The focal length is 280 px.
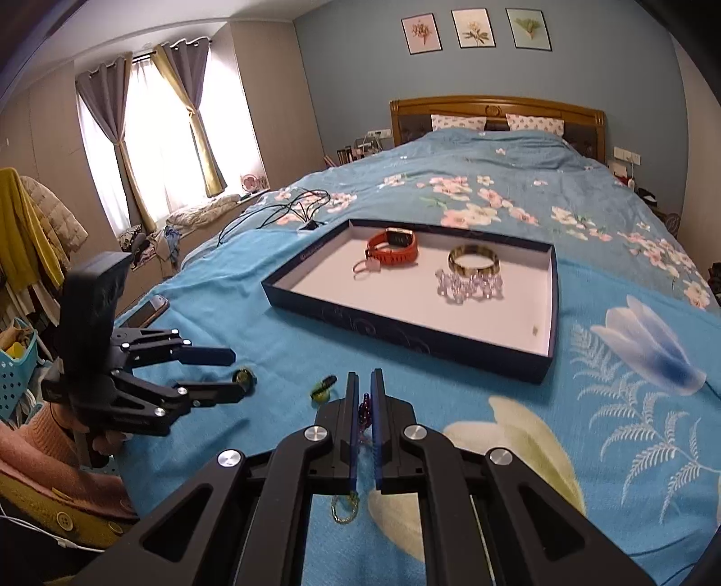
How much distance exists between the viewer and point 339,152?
2315mm

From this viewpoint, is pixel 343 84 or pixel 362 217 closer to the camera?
pixel 362 217

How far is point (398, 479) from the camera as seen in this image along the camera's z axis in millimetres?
66

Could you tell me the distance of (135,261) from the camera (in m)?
1.535

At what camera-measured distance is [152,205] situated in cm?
175.4

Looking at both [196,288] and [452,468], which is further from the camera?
[196,288]

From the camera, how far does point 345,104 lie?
7.212 feet

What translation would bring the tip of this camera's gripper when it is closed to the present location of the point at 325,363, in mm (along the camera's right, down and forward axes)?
(-33, 8, 108)

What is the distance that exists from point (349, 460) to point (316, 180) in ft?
4.459

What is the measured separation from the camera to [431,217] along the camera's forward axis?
1.849 feet

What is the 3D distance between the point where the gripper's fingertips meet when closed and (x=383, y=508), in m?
0.081

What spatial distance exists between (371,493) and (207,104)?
9.630 feet

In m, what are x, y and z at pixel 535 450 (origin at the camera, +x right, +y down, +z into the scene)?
(0.113, 0.090, 0.138)

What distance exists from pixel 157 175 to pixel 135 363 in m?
2.506

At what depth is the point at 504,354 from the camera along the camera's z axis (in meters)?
0.176

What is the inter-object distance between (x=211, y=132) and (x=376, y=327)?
108.01 inches

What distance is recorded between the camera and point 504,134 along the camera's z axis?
1.415m

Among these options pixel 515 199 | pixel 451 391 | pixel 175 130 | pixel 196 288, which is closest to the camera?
pixel 451 391

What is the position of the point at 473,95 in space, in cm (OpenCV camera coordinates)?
(87.0, -168.8, 153.7)

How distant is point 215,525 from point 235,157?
2895 millimetres

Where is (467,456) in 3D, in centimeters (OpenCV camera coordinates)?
(3.2, 4.4, 7.2)

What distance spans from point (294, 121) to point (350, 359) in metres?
2.909

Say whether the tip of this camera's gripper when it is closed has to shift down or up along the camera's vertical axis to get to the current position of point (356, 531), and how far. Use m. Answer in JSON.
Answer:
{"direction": "down", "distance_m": 0.092}

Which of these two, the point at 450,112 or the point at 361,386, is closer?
the point at 361,386

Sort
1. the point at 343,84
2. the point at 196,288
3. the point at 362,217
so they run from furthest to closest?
1. the point at 343,84
2. the point at 362,217
3. the point at 196,288

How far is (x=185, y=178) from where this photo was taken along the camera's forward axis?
6.382 feet

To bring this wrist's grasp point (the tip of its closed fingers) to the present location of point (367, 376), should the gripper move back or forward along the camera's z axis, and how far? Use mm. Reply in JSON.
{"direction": "forward", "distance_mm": 87}
